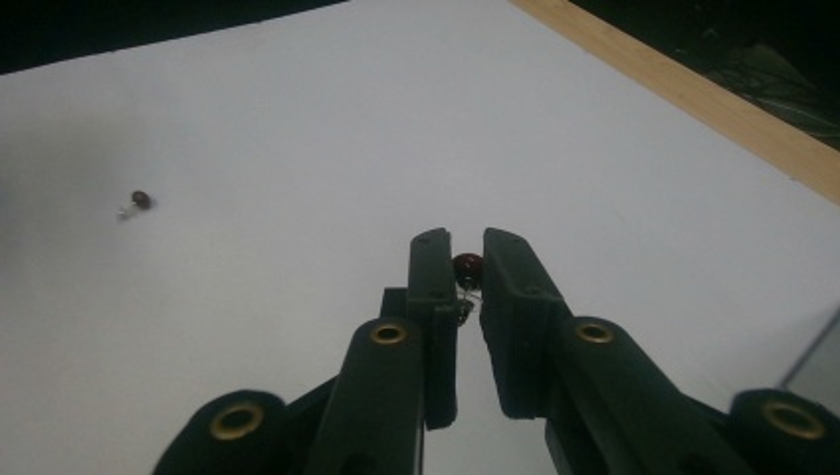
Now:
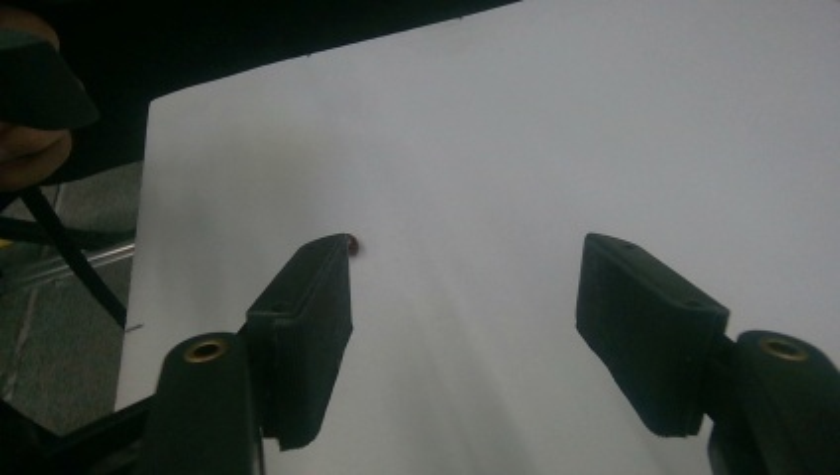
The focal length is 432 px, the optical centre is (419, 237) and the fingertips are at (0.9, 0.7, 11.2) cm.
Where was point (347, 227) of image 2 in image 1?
[142, 187]
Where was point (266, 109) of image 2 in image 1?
[69, 98]
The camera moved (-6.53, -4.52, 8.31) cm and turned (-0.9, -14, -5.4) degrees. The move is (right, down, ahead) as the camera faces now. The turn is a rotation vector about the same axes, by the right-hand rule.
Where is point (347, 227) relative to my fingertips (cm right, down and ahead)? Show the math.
In image 1: (142, 187)
Lens distortion: small
Without the rotation = (142, 187) rotated by (0.9, 14, 5.4) degrees = (278, 168)
Parallax in x = 278 - 347 = -69 px
Pixels from centre = 278 - 419 = -141 px
Depth = (focal length * move right - pixels from centre * move ahead) / parallax = (432 * (-6.53) - (-141) * 8.31) / (-69) = (-2820.96 - (-1171.71)) / (-69) = -1649.25 / (-69) = 23.9 cm
Right of the camera = (x - centre x) * depth / focal length = (347 - 419) * 23.9 / 432 = -4.0 cm
Down from the camera = (y - centre y) * depth / focal length = (227 - 237) * 23.9 / 432 = -0.6 cm
From the fingertips = (right, down, depth) - fingertips = (-4.0, -0.6, 23.9) - (0.9, 0.7, 11.2) = (-4.9, -1.3, 12.7) cm
Would closing now pinch that exact spot? no
